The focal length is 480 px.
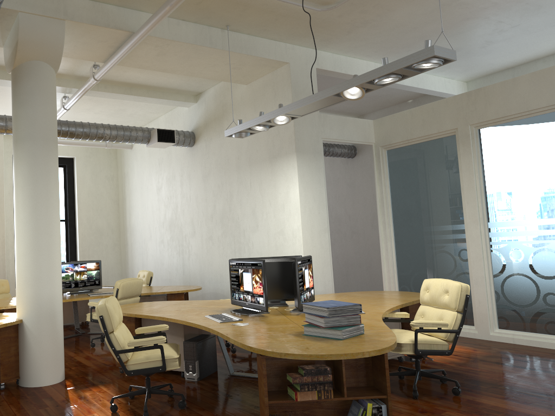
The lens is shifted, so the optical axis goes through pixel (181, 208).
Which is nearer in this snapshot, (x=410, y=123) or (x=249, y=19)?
(x=249, y=19)

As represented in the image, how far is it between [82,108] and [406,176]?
6.30 metres

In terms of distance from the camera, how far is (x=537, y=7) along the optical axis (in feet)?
21.3

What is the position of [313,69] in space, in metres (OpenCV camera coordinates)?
(2.05, -2.16, 7.47)

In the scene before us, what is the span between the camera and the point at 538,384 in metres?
4.53

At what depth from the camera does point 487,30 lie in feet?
23.5

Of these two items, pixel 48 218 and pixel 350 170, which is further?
pixel 350 170

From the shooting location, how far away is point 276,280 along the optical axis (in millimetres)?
5459

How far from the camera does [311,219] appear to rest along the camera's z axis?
7.15 meters

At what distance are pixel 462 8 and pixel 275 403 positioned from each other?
19.6ft

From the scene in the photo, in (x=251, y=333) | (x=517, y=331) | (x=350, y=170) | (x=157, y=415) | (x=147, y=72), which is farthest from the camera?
(x=350, y=170)

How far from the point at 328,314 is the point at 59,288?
322 cm

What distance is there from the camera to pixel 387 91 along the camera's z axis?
9.93 meters

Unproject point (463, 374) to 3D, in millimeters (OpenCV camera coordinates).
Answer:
(2912, 1720, 4961)

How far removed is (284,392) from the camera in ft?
11.4

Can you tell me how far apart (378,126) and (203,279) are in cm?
419

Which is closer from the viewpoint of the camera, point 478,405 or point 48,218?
point 478,405

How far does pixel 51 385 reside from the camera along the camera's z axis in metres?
5.31

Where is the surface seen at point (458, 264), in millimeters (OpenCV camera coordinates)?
(3971, 813, 6897)

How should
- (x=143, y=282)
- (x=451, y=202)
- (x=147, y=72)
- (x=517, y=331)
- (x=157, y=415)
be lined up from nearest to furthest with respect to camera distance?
(x=157, y=415) → (x=517, y=331) → (x=451, y=202) → (x=147, y=72) → (x=143, y=282)

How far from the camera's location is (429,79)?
896cm

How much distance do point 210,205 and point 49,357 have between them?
460 cm

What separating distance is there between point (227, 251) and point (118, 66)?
3.68m
